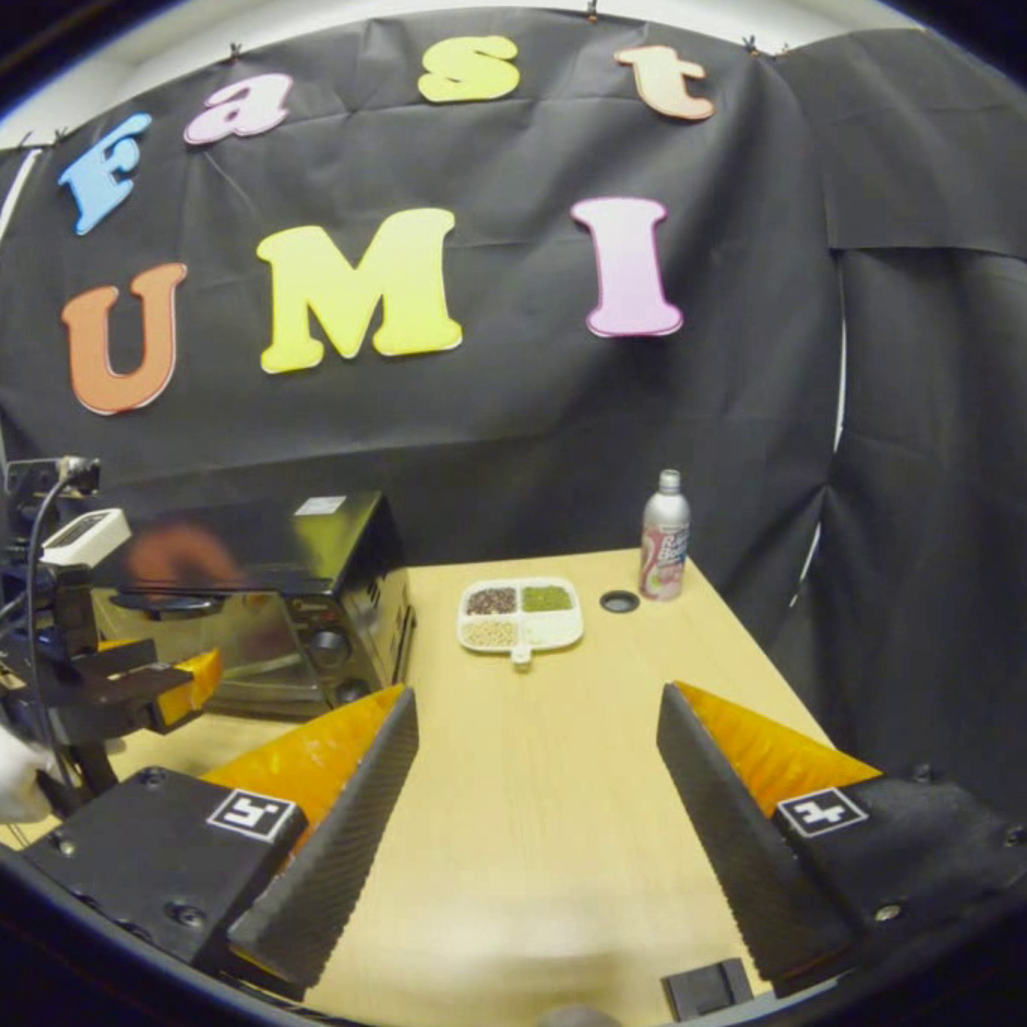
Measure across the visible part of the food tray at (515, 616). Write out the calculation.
True size ≈ 15.7 cm
Opposite edges: (456, 625), (581, 617)
Size in pixels = √((581 - 456)² + (625 - 617)²) = 125 px
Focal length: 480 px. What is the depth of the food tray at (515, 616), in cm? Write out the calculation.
Depth = focal length × true size / size in pixels = 480 × 15.7 / 125 = 60.3 cm
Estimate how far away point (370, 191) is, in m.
0.597
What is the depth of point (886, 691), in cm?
63.4
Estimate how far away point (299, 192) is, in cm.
57.6
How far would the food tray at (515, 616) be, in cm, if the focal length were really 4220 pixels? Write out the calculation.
Depth = focal length × true size / size in pixels = 4220 × 15.7 / 125 = 530.0 cm
